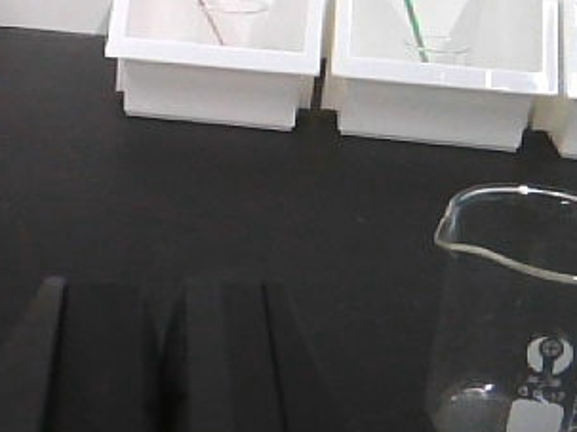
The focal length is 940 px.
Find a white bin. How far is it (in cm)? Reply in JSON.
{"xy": [206, 63], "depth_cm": 66.5}
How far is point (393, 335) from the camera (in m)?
0.460
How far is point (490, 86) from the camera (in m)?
0.656
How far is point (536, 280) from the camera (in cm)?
33.1
